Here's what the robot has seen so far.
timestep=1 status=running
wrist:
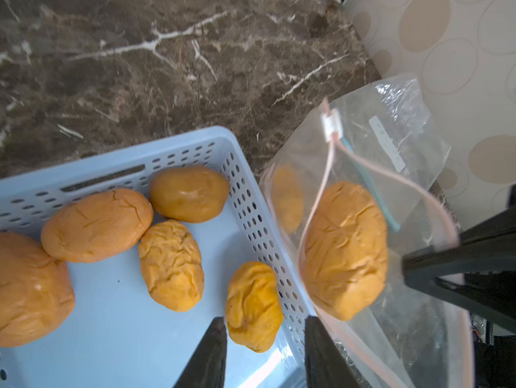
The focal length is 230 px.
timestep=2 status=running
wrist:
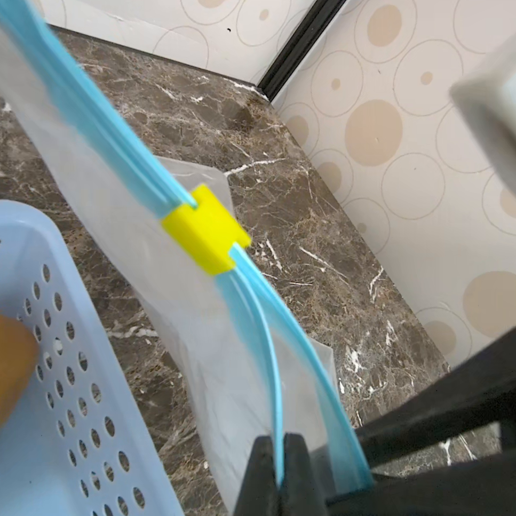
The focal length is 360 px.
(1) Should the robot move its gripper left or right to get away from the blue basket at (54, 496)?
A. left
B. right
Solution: B
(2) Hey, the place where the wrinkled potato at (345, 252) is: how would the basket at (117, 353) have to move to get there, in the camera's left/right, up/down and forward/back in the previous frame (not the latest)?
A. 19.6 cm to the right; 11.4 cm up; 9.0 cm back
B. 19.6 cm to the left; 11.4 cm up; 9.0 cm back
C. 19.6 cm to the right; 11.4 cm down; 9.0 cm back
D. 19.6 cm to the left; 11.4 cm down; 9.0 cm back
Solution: A
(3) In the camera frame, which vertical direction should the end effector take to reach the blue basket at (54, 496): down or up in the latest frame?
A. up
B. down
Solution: B
